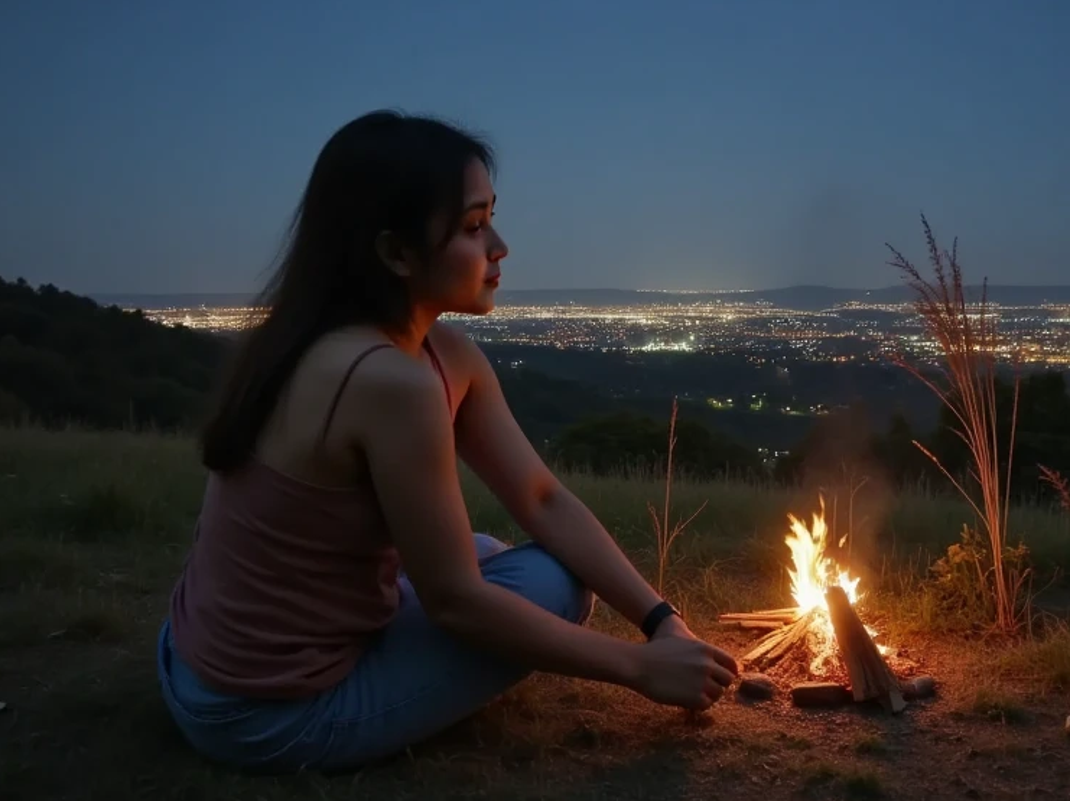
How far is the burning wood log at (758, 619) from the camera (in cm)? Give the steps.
Edge pixels: (718, 623), (798, 616)
Actual size: about 25.6 cm
Apparent size = sqrt((798 - 718)^2 + (623 - 616)^2) = 80 px
Focal length: about 1000 px
Depth = focal length * actual size / apparent size = 1000 * 25.6 / 80 = 320.0 cm
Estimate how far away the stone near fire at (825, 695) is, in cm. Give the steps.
Edge pixels: (790, 695), (852, 695)
Actual size: about 16.6 cm
Apparent size = 852 - 790 = 62 px
Depth = focal length * actual size / apparent size = 1000 * 16.6 / 62 = 267.7 cm
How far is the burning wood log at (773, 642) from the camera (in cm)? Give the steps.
Edge pixels: (741, 663), (814, 614)
Actual size: about 26.2 cm
Apparent size = sqrt((814 - 741)^2 + (663 - 614)^2) = 88 px
Depth = focal length * actual size / apparent size = 1000 * 26.2 / 88 = 297.7 cm
